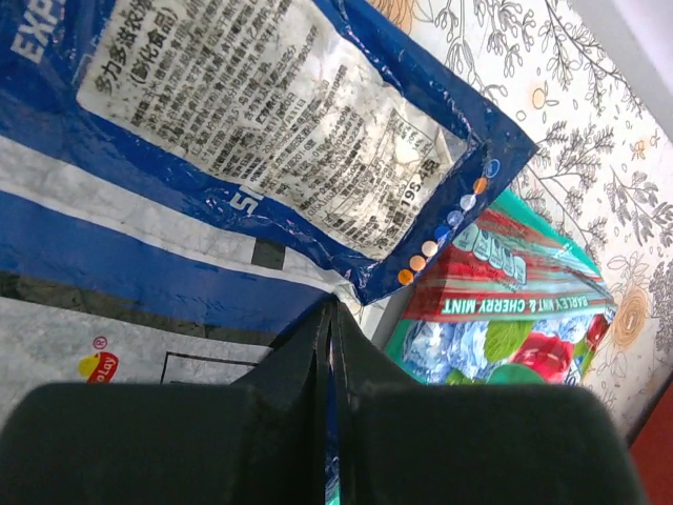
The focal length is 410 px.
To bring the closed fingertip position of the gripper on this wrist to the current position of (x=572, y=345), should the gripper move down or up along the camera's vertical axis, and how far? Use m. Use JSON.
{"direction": "down", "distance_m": 0.022}

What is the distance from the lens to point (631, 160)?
233mm

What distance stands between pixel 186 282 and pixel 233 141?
0.047 m

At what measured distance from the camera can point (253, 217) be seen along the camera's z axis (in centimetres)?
12.5

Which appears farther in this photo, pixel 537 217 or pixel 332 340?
pixel 537 217

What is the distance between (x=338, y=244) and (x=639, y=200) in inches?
8.54

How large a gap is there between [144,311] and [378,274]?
75 mm

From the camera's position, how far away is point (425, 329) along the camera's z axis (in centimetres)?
15.4

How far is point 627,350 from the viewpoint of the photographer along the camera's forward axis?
0.902 feet

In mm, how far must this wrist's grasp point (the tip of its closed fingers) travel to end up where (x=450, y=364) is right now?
53

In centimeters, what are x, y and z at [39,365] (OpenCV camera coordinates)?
(-8.3, 3.0, 11.2)

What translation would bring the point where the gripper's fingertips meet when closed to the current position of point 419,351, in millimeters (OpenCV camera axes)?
(34, 17, 5)

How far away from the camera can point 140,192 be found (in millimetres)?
113

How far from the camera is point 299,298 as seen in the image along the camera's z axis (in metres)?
0.144

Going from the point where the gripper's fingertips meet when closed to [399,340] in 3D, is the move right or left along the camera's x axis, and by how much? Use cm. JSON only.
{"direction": "right", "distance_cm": 2.7}

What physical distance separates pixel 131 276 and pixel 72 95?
0.050 m

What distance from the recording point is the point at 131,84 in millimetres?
95

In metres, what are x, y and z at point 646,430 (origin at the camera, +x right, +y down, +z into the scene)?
(0.228, 0.128, 0.301)

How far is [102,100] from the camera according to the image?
97 millimetres

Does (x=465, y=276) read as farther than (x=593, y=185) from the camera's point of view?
No

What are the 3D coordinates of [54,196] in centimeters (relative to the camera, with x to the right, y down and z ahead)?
(-7.4, -1.6, 10.5)

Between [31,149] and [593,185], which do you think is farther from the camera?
[593,185]

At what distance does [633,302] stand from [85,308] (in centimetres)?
30.7

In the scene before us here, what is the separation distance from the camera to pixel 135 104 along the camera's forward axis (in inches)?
3.87

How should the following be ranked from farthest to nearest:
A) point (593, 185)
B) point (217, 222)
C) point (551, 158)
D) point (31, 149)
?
point (593, 185)
point (551, 158)
point (217, 222)
point (31, 149)

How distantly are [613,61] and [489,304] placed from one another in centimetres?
15.9

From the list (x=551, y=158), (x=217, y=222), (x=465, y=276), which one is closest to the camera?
(x=217, y=222)
